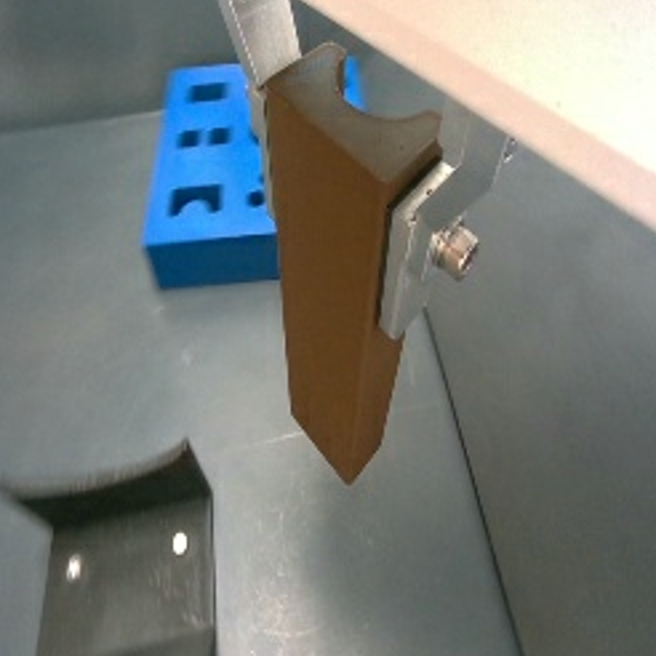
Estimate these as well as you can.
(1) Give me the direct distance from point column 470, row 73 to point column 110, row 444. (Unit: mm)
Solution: Roughly 363 millimeters in a straight line.
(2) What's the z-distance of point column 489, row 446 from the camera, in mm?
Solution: Roughly 326 millimeters from the viewpoint.
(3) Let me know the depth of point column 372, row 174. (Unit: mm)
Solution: 104 millimeters.
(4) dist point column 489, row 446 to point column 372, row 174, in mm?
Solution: About 269 millimeters apart.
